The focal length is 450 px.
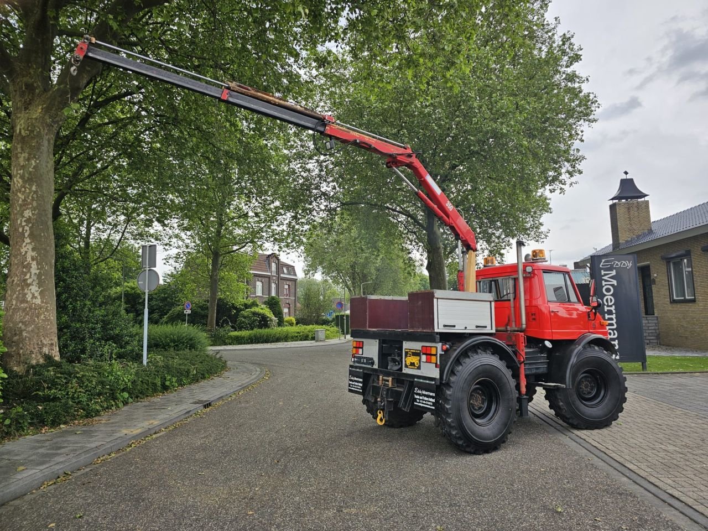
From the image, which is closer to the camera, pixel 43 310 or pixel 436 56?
pixel 43 310

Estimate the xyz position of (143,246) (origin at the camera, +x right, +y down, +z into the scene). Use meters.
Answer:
(-4.88, -0.44, 10.33)

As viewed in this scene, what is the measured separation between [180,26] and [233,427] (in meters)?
7.36

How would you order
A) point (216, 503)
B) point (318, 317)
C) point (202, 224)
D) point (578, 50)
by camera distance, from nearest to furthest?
point (216, 503) → point (202, 224) → point (578, 50) → point (318, 317)

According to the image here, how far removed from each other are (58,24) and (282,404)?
311 inches

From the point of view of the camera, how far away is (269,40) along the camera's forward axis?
9.35m

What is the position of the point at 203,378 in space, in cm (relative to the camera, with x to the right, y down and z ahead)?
(-375, 282, 1111)

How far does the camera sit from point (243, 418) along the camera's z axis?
710cm

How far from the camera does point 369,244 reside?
958 inches

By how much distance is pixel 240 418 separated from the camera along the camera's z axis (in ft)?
23.2

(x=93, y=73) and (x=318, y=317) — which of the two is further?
(x=318, y=317)

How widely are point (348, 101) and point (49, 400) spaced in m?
16.3

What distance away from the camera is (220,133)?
35.8 feet

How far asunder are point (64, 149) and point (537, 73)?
56.3 feet

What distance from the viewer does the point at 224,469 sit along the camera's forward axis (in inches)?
180

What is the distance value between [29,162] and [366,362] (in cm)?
646

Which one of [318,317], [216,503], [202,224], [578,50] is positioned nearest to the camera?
[216,503]

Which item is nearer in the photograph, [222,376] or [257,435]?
[257,435]

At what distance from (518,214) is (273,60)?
47.8 feet

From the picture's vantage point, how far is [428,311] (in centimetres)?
516

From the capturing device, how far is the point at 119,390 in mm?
7543

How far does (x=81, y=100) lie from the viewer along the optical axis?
11219 mm

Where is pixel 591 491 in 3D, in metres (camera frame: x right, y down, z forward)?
(2.08, 1.98, 3.90)
